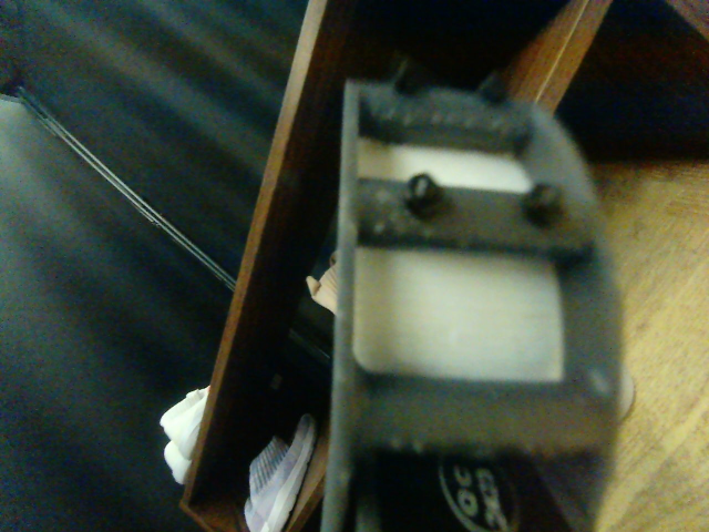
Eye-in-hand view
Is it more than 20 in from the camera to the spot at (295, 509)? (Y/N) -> N
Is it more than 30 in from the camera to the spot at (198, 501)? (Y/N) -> N
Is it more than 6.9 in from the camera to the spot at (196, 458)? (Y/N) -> Y
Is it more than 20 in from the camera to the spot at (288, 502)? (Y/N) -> N
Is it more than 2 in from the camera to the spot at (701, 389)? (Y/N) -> Y
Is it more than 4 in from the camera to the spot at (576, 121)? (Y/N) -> Y
